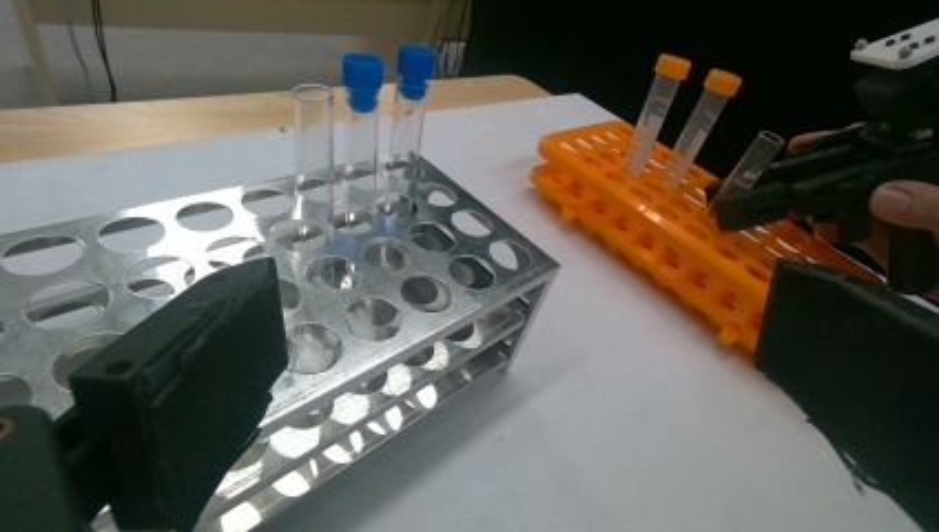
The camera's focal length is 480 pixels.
Turn this photo 90° to the right: does the blue cap at pixel (364, 65) end up below or above the orange-capped tube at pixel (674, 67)? above
Towing the orange-capped tube and the blue cap at pixel (364, 65) away from the lens together, is the orange-capped tube the trailing one? no
Passing an item from the spot of the blue cap at pixel (364, 65) to the spot of the orange-capped tube, which image direction does it move: left or right? right
Towing the orange-capped tube and the blue cap at pixel (364, 65) away from the lens together, is the orange-capped tube the trailing one? no
